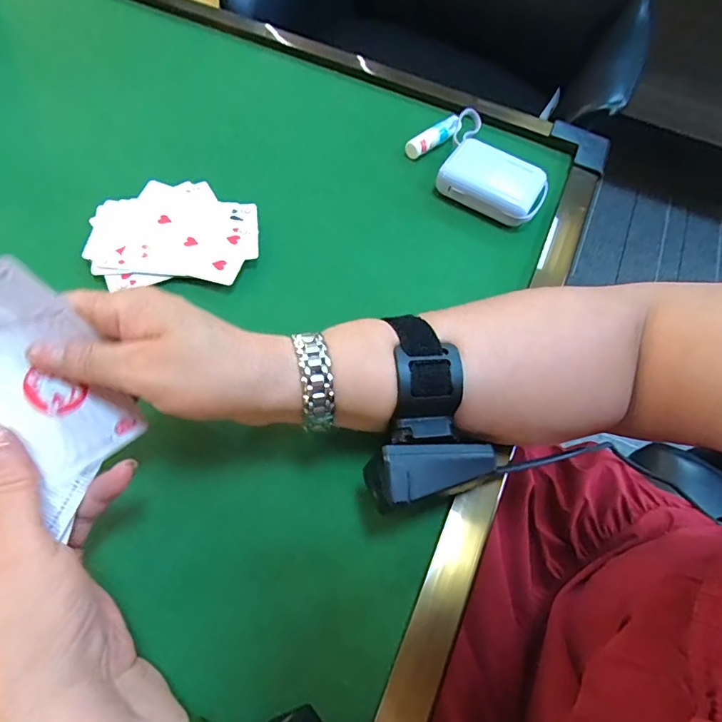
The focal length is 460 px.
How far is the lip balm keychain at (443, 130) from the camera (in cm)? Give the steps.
Endpoints: (406, 157), (479, 116)
Physical size ≈ 8.0 cm
Size in pixels = sqrt((479 - 406)^2 + (157 - 116)^2) = 84 px
Distance from the camera = focal length * physical size / size in pixels = 460 * 8.0 / 84 = 43.8 cm
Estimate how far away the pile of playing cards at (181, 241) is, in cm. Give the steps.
Endpoints: (87, 238), (258, 231)
Physical size ≈ 13.4 cm
Size in pixels = sqrt((258 - 87)^2 + (238 - 231)^2) = 171 px
Distance from the camera = focal length * physical size / size in pixels = 460 * 13.4 / 171 = 36.0 cm
